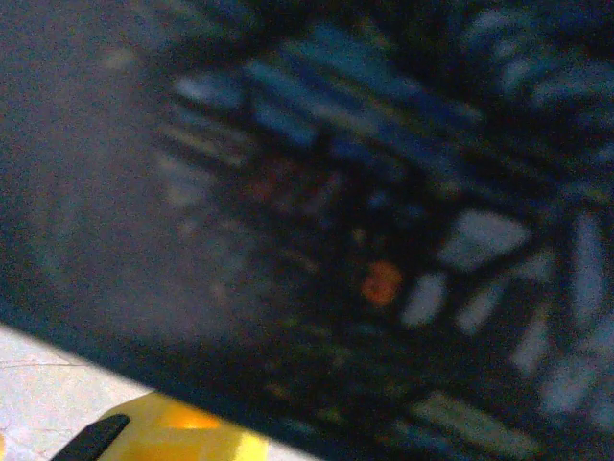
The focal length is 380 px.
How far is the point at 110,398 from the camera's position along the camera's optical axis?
11.9cm

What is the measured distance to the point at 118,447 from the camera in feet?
0.183

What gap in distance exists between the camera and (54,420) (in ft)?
0.405

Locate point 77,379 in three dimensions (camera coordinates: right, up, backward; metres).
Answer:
(-0.072, -0.047, -0.119)

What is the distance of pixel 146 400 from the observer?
69 millimetres

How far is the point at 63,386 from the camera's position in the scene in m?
0.120

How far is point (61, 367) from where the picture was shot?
0.118 meters

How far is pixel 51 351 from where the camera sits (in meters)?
0.116

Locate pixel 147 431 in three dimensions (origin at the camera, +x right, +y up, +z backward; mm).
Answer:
(-25, -32, -59)

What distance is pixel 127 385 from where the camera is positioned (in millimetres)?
117

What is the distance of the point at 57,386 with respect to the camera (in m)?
0.120

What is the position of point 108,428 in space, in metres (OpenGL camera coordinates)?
(-0.031, -0.032, -0.060)
